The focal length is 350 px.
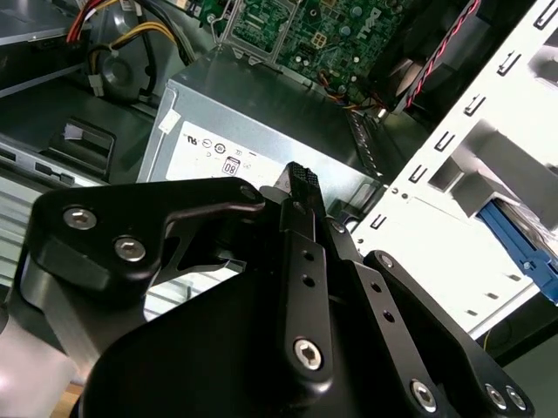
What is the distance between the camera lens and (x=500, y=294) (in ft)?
1.559

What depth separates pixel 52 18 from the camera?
273 millimetres

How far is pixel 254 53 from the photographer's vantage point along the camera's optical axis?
289 millimetres

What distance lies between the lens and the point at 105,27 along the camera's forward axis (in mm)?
312

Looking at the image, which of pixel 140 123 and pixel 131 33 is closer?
pixel 131 33

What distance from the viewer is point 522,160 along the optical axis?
0.987 feet

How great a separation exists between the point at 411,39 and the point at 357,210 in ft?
0.366

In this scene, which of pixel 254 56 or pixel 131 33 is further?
pixel 254 56

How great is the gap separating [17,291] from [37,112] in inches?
9.85

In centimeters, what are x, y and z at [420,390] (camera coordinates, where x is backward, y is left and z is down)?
(-6.5, -2.7, 3.5)

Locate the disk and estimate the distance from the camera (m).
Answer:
(521, 249), 0.294 m

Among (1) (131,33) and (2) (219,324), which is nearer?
(2) (219,324)

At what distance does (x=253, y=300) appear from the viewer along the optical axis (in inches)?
3.21

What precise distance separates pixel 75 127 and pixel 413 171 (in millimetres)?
203

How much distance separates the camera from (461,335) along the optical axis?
0.306 feet

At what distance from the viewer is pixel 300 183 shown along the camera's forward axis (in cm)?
14.8

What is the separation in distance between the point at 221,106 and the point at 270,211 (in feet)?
0.329

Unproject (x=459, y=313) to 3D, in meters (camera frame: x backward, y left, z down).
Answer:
(-0.498, -0.265, 0.154)
